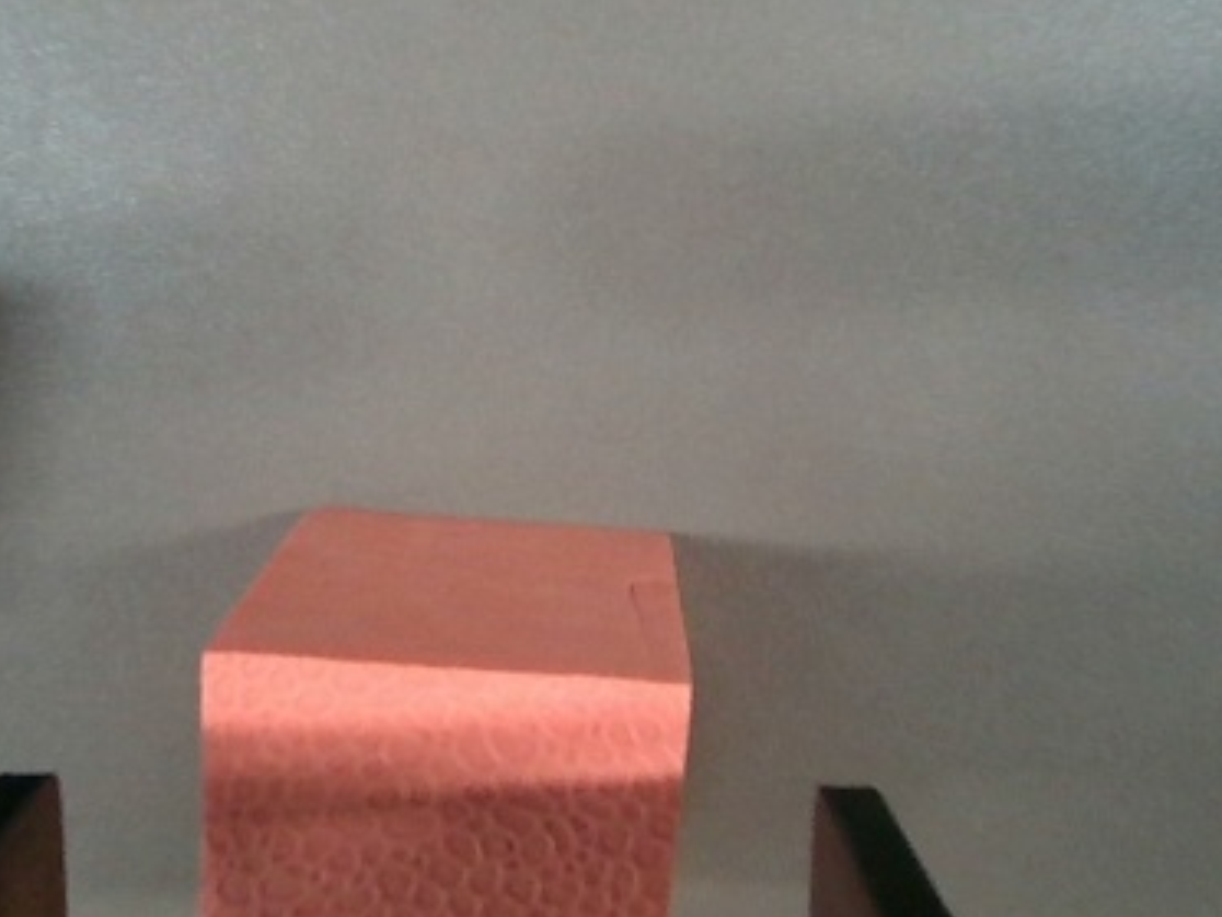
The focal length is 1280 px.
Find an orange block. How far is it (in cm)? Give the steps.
Pixel: (448, 701)
Edges: (206, 797), (674, 833)
Apparent size = sqrt((674 - 206)**2 + (833 - 797)**2) = 469 px
True size ~ 5.7 cm
Distance from the camera = focal length * true size / apparent size = 1280 * 5.7 / 469 = 15.6 cm
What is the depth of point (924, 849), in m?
0.215
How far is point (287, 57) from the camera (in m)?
0.201
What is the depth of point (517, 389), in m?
0.207
